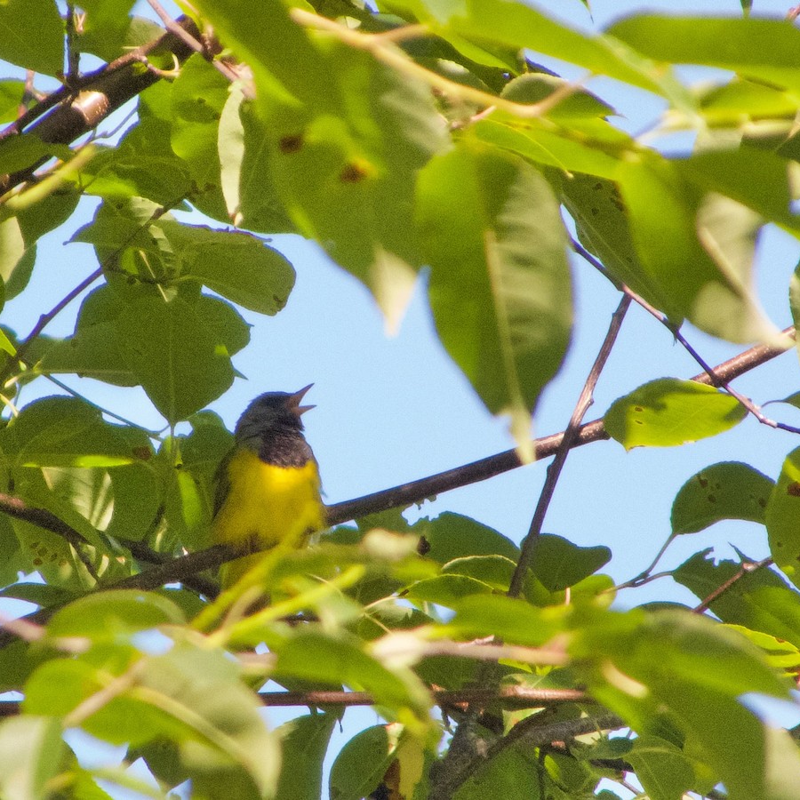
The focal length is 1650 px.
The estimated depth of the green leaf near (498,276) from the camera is 435 mm.
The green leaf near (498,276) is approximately 36 mm in width.
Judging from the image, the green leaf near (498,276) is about 83 mm long.
